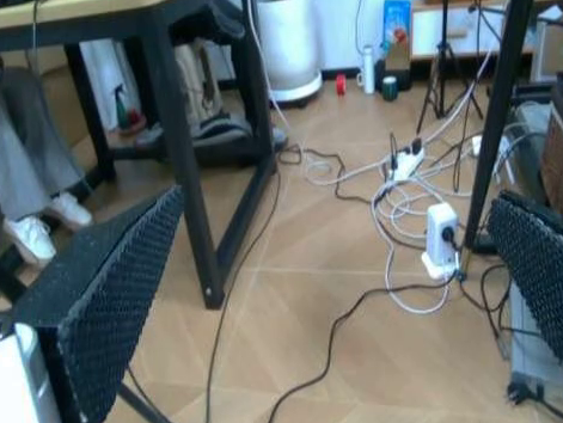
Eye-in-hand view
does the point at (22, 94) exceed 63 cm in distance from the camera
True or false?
true
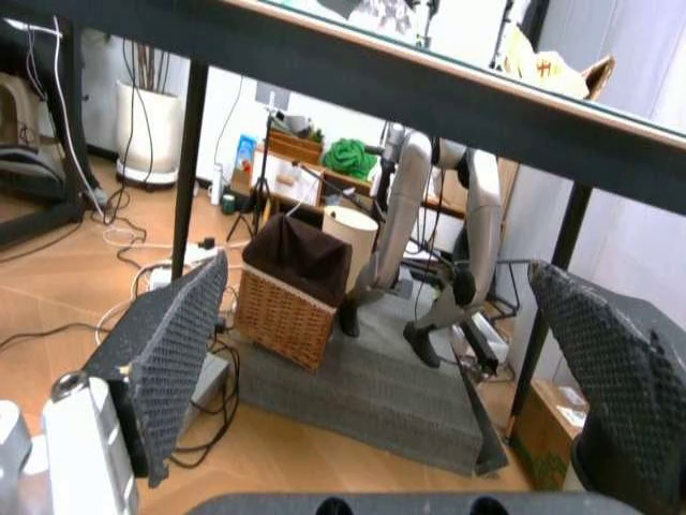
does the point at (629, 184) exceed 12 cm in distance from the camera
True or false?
true
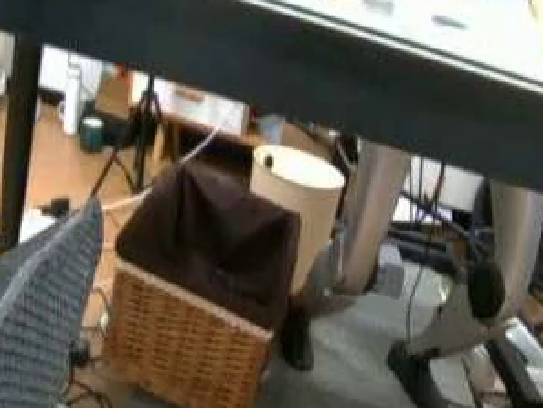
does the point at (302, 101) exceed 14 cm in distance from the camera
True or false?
true
